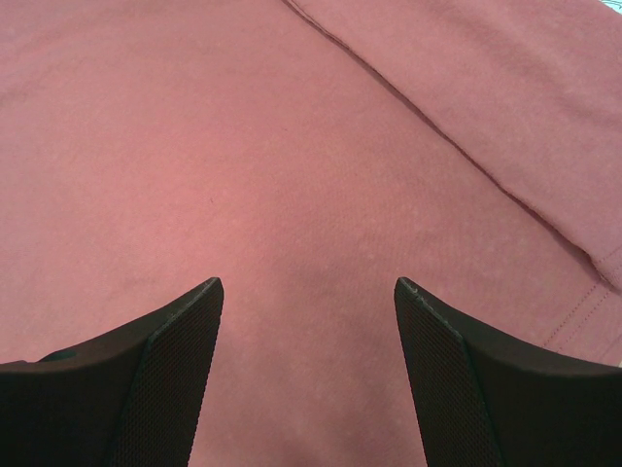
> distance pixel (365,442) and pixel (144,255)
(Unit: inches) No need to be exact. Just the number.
6
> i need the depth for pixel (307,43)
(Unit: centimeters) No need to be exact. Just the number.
22
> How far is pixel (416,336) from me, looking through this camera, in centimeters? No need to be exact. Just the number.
12
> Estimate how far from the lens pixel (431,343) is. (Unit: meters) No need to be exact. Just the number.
0.11
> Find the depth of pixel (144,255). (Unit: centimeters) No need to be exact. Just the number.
22
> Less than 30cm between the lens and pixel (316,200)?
Yes.
